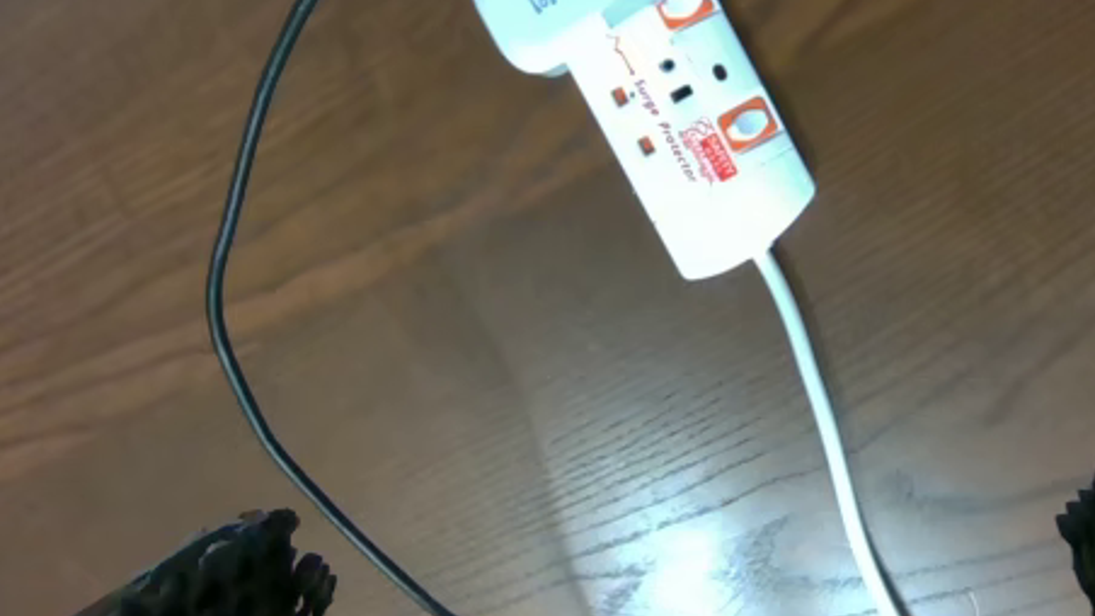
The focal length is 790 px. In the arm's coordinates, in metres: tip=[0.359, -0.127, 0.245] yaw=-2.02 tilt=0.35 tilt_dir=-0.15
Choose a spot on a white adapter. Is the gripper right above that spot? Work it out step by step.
White adapter: at (602, 10)
Going straight down, the gripper lands at: (720, 288)
Error right in the image: about -0.042 m
Error up in the image: about 0.107 m
Image right, in the arm's axes = (cos(yaw), sin(yaw)) = (cos(-2.02), sin(-2.02)) = (-0.434, -0.901)
Image up, in the arm's axes = (-sin(yaw), cos(yaw)) = (0.901, -0.434)
Move = error right * image right + error up * image up = -0.042 * (-0.434, -0.901) + 0.107 * (0.901, -0.434) = (0.115, -0.009) m
Goal = tip + move = (0.359, -0.127) + (0.115, -0.009) = (0.474, -0.136) m
Distance to move = sqrt(0.115^2 + (-0.009)^2) = 0.115 m
Lined up (within 0.02 m)? 0.115 >= 0.02, so no
